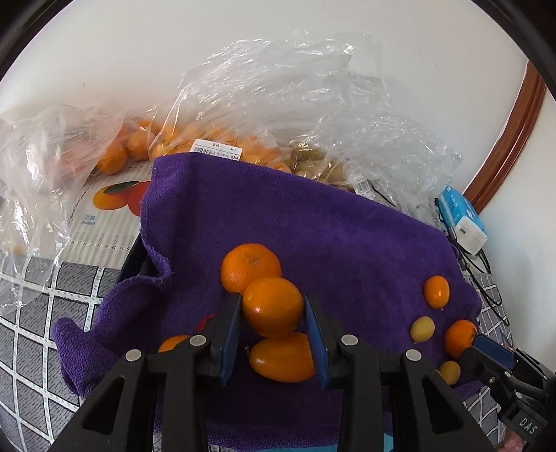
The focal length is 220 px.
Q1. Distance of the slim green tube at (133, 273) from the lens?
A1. I don't see a slim green tube.

